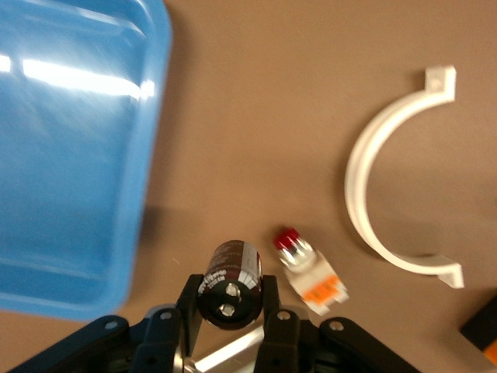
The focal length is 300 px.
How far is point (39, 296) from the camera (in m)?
0.24
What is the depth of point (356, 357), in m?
0.09
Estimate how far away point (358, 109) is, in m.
0.26
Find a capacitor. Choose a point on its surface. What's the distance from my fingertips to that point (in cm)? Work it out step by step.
Where the fingertips would meet: at (232, 303), depth ≈ 16.4 cm
Capacitor: at (231, 281), depth ≈ 13.4 cm
Forward = object depth - fingertip depth = 13.4 - 16.4 = -3.0 cm
Right of the fingertips ≈ 0.1 cm
Down from the fingertips ≈ -2.1 cm
Total distance = √(forward² + right² + down²) = √((-3.0)² + 0.1² + (-2.1)²) = 3.7 cm
